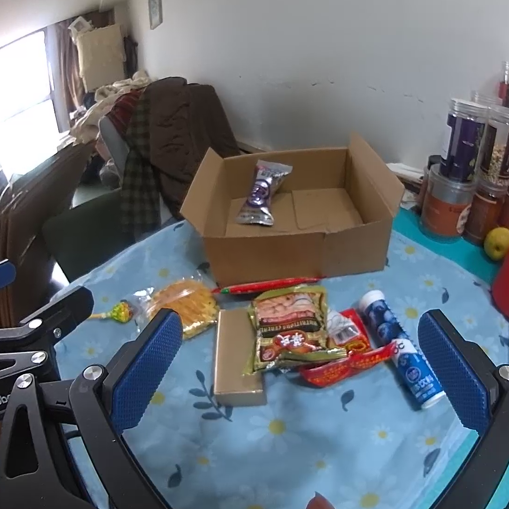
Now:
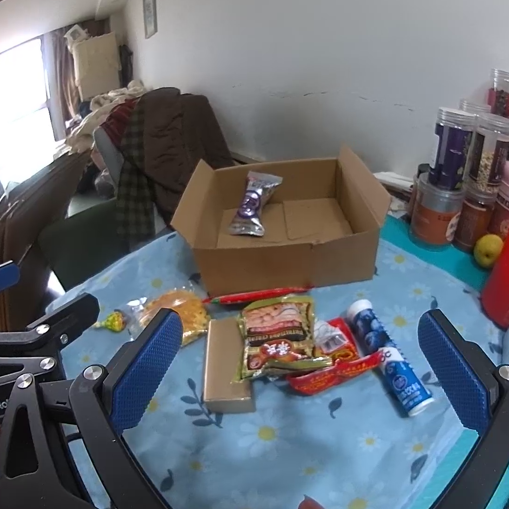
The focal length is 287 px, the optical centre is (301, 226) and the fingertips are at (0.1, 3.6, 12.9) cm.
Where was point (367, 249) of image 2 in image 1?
[379, 239]
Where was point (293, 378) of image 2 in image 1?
[307, 369]
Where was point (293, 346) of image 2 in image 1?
[307, 337]
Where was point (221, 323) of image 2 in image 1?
[231, 313]
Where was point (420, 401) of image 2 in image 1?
[433, 394]
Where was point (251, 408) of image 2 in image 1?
[262, 401]
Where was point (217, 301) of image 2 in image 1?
[227, 291]
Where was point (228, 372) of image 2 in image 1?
[239, 364]
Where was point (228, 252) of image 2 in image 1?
[237, 241]
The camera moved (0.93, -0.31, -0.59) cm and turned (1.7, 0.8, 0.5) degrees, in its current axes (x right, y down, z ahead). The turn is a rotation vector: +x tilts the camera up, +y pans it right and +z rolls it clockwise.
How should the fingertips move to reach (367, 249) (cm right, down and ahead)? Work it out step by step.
Same point in image 1: (379, 239)
Lens distortion: small
Without the rotation = (379, 239) rotated by (-1.7, -0.8, -0.5) degrees = (375, 247)
Parallax in x = 375 - 367 = 8 px, too small to triangulate
Depth by eye ≈ 35.6 cm
Right of the camera ≈ 8.4 cm
Down from the camera ≈ 2.9 cm
Offset = (right, down, depth) - fingertips = (8.4, 2.9, 35.6) - (0.1, 3.6, 12.9) = (8.3, -0.7, 22.7) cm
Between the fingers? no
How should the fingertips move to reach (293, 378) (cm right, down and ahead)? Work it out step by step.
Same point in image 1: (307, 369)
Lens distortion: too large to triangulate
Depth by eye ≈ 23.0 cm
Right of the camera ≈ -0.7 cm
Down from the camera ≈ 13.5 cm
Offset = (right, down, depth) - fingertips = (-0.7, 13.5, 23.0) - (0.1, 3.6, 12.9) = (-0.8, 9.9, 10.1) cm
Between the fingers? no
